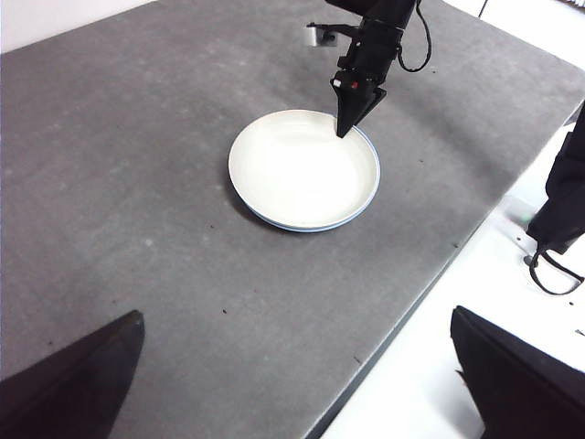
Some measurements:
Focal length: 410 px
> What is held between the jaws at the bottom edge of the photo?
Nothing
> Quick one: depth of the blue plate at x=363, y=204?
About 0.562 meters.
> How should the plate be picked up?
Grip it firmly but gently by the rim and keep it level so it doesn't slip.
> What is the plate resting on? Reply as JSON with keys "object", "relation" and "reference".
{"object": "plate", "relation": "on", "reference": "grey table"}
